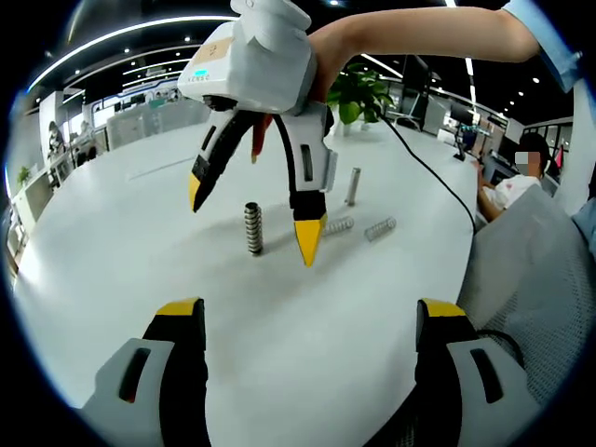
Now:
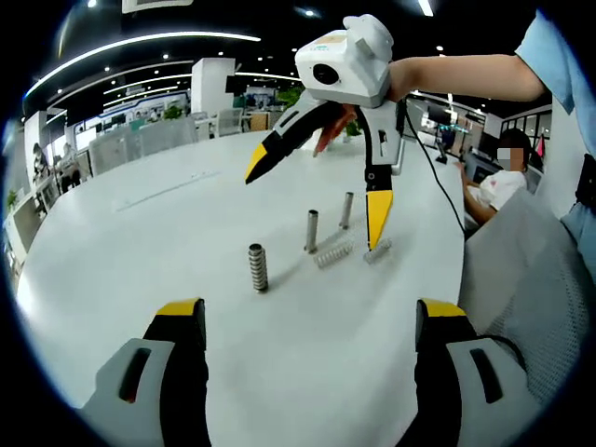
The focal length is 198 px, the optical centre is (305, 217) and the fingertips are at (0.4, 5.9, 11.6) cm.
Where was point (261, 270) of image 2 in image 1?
[256, 230]
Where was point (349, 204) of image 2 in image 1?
[356, 181]
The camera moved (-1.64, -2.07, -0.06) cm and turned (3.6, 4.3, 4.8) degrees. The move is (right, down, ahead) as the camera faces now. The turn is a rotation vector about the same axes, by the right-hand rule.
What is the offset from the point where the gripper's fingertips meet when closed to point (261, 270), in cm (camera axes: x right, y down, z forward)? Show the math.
Same point in image 1: (256, 230)
Lens distortion: too large to triangulate
Depth ~ 17.5 cm
Right of the camera ~ -4.1 cm
Down from the camera ~ 4.9 cm
Offset = (right, down, depth) - fingertips = (-4.1, 4.9, 17.5) - (0.4, 5.9, 11.6) = (-4.5, -1.0, 5.9) cm
Between the fingers? no
